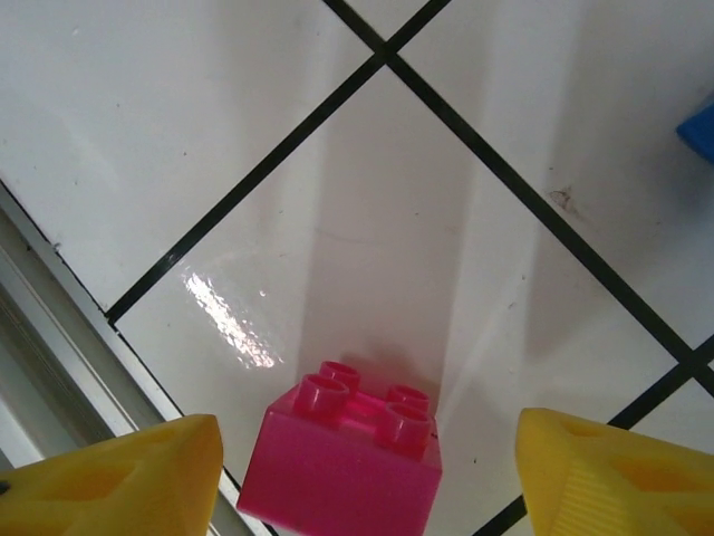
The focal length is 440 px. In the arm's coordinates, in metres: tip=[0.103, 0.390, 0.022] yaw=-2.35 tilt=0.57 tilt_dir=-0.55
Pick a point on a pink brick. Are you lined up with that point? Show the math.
Pink brick: at (346, 462)
Going straight down, the gripper lands at: (366, 435)
Offset right in the image ≈ 0.000 m
Offset up in the image ≈ 0.001 m
Image right, in the arm's axes = (cos(yaw), sin(yaw)) = (cos(-2.35), sin(-2.35)) = (-0.703, -0.711)
Image up, in the arm's axes = (-sin(yaw), cos(yaw)) = (0.711, -0.703)
Move = offset right × image right + offset up × image up = 0.000 × (-0.703, -0.711) + 0.001 × (0.711, -0.703) = (0.001, -0.001) m
New position = tip + move = (0.103, 0.390) + (0.001, -0.001) = (0.104, 0.389) m
Length of the move = √(0.001² + (-0.001)²) = 0.001 m
Lined up (within 0.02 m)? 0.001 < 0.02, so yes
